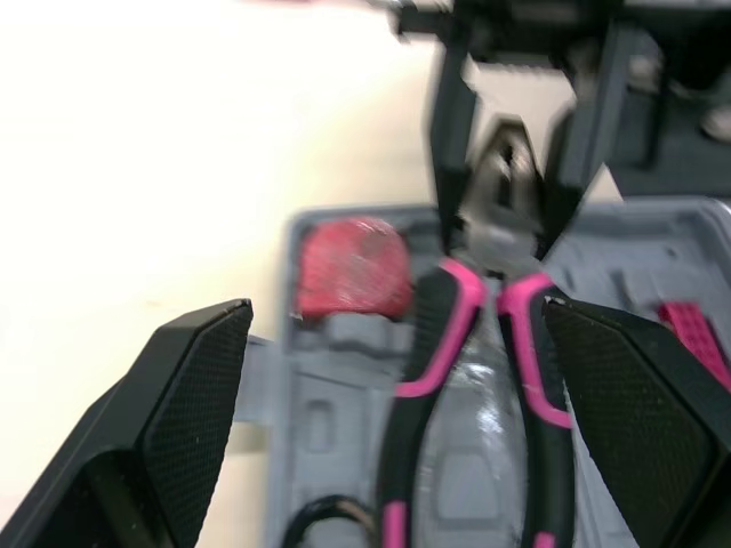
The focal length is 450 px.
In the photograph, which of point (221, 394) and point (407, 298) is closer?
point (221, 394)

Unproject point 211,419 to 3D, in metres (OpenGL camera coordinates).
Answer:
(-0.026, -0.024, -0.077)

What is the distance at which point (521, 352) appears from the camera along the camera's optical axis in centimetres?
12.7

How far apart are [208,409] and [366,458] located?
0.472ft

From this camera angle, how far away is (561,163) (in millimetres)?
137

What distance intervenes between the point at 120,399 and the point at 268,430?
5.97 inches

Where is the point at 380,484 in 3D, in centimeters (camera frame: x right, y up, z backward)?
(0.4, -5.7, -12.3)

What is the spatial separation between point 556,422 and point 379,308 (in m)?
0.122

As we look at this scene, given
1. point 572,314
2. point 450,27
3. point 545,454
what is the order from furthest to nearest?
1. point 450,27
2. point 545,454
3. point 572,314

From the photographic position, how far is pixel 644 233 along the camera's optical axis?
256 millimetres

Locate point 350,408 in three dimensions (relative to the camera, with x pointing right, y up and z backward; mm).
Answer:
(-7, -63, -215)

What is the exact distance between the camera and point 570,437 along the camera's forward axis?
0.396 feet

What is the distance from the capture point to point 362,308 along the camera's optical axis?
0.232 meters

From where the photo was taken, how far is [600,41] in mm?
133

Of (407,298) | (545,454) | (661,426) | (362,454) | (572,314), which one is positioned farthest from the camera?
(407,298)

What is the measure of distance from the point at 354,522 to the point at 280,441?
47 millimetres

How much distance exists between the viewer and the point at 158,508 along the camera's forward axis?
0.200 ft

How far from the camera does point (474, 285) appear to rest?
134 millimetres

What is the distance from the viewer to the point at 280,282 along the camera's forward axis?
246 millimetres

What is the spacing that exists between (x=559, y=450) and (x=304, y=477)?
0.121 metres

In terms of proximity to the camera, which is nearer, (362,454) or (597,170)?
(597,170)

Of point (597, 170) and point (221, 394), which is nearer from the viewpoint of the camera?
point (221, 394)

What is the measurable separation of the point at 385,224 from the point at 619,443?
0.630 feet
